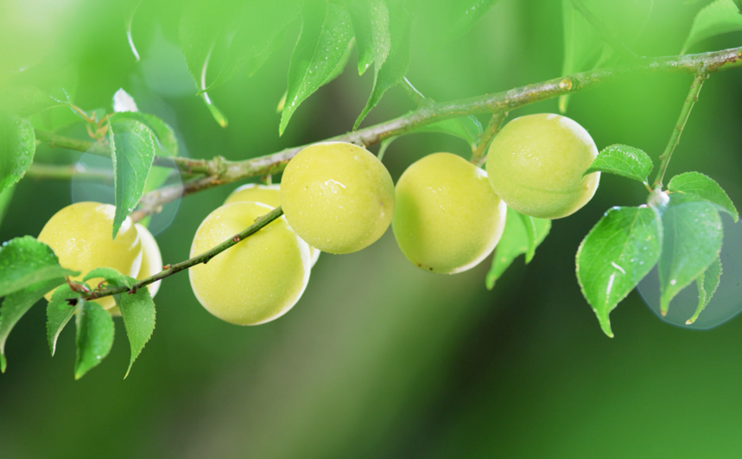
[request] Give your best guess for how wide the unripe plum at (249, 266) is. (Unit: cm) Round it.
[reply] 3 centimeters
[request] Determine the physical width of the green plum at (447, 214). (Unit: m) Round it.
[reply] 0.04 meters
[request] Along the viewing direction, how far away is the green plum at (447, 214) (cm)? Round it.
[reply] 18 centimeters
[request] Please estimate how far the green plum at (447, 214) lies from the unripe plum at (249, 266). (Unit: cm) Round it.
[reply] 6 centimeters
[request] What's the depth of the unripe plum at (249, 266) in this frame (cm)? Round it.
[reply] 17 centimeters
